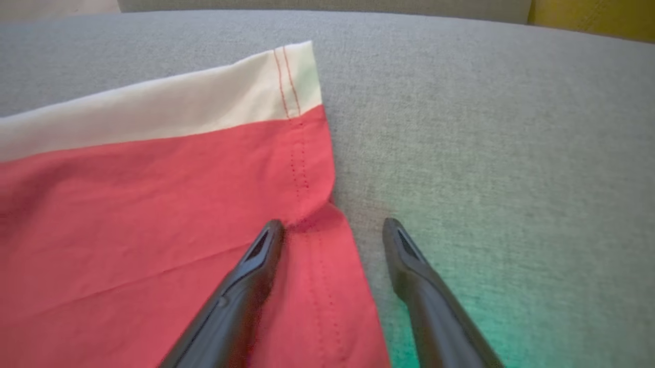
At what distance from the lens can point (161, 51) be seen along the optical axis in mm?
173

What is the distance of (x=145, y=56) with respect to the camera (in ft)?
0.570

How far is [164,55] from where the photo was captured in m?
0.171

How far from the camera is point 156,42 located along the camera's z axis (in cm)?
17.5

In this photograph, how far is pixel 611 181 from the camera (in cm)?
9.2

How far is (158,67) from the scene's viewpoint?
168mm
